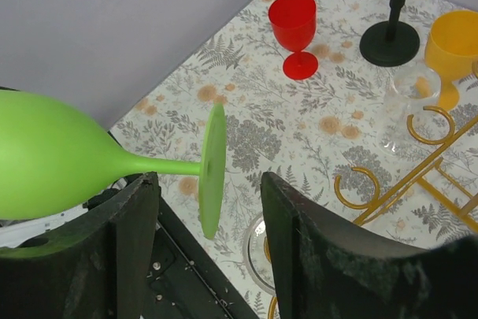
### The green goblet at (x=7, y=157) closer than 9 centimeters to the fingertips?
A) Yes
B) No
B) No

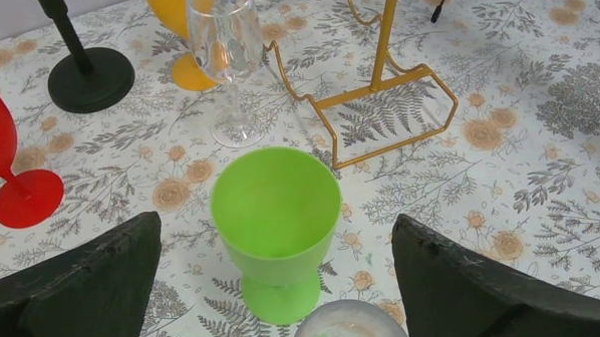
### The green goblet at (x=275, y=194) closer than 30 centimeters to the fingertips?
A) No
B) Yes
B) Yes

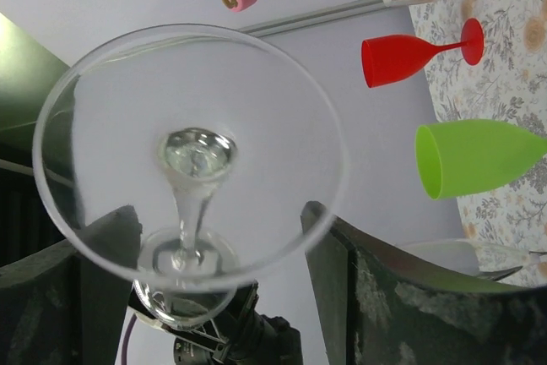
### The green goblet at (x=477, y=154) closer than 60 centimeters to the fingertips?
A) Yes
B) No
A) Yes

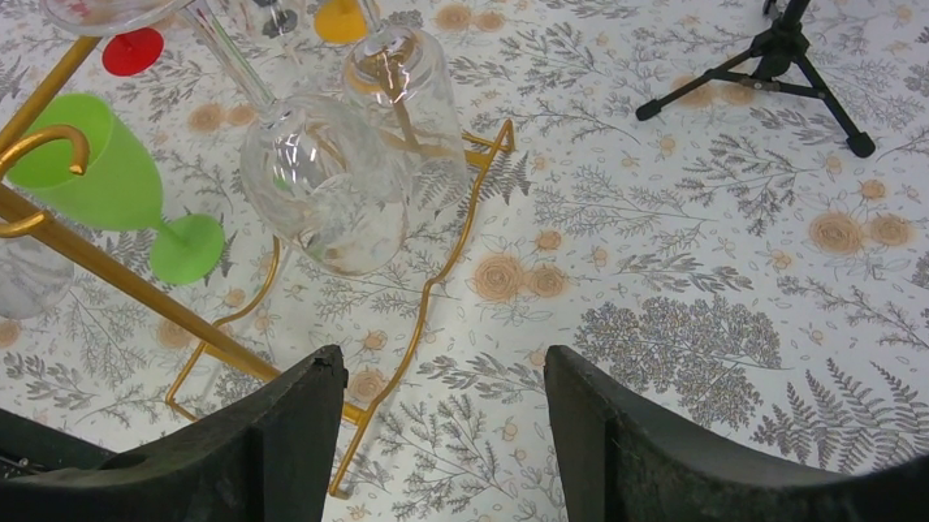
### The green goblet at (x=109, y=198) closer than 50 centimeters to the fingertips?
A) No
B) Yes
B) Yes

